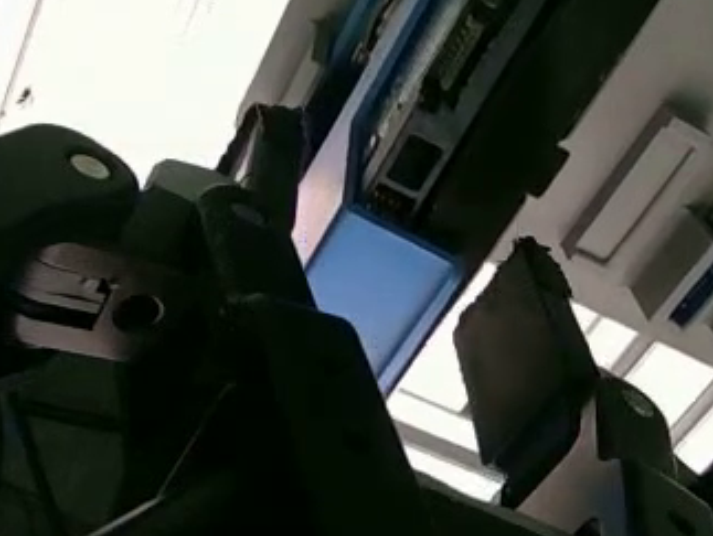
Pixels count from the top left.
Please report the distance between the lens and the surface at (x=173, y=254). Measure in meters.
0.110
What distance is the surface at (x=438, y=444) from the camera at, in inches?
14.1
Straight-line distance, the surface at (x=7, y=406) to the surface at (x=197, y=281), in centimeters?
118.8
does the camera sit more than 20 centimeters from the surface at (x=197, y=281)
No
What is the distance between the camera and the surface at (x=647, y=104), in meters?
0.277
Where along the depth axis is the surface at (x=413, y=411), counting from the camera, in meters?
0.348
